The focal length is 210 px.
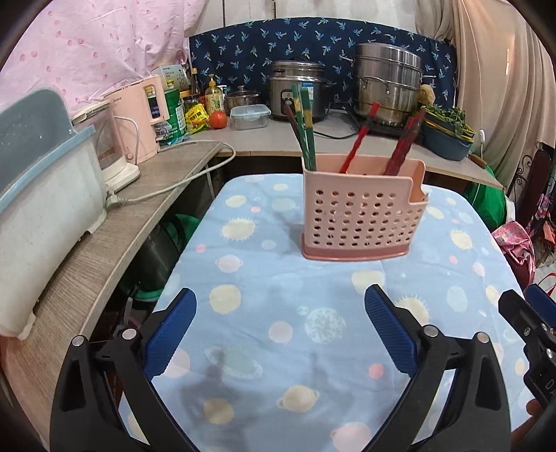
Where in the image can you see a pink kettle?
(138, 118)

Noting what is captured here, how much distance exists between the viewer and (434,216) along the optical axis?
15.02 inches

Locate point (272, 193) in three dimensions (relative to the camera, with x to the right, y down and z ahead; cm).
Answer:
(-1.5, -7.1, 47.0)

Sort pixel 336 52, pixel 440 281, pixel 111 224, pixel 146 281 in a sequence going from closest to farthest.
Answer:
pixel 440 281, pixel 111 224, pixel 146 281, pixel 336 52

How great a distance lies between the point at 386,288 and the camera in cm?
26.9

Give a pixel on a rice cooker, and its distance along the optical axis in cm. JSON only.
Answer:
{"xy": [279, 87], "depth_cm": 70.2}

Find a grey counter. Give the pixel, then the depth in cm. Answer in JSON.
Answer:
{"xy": [114, 223], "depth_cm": 30.8}

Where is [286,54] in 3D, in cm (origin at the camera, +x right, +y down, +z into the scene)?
(3.8, -84.3, 80.5)

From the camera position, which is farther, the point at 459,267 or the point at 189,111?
the point at 189,111

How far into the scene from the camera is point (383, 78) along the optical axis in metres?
0.544

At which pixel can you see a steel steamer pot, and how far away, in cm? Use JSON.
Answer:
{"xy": [387, 83], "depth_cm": 54.3}

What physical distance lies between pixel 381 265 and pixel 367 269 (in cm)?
2.7

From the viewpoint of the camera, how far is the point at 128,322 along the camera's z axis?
0.407 m

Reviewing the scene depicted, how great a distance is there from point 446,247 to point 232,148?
1.906ft

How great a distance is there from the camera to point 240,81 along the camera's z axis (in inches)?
37.38

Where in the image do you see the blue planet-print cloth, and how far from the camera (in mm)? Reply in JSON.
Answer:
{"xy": [278, 313], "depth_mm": 258}

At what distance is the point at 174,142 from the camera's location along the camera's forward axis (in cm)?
65.3

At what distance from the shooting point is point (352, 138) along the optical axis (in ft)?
2.122

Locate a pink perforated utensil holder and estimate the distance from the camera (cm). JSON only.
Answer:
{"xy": [361, 212], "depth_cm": 26.3}

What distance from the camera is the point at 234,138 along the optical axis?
0.663 m

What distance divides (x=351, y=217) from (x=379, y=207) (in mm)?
39

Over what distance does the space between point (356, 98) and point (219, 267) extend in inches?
31.05

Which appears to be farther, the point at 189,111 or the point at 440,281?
the point at 189,111
